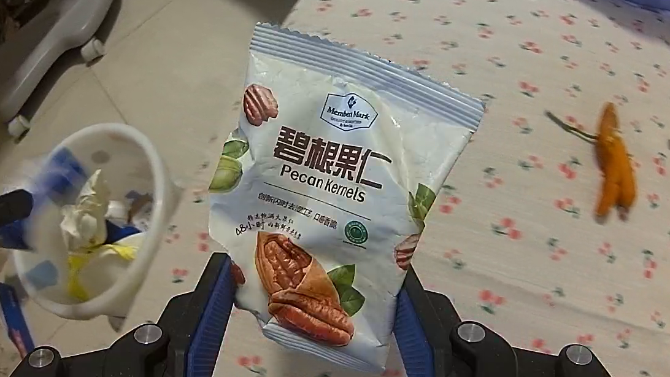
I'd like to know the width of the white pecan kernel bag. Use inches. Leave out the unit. 2.5
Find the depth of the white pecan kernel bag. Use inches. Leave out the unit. 4.1
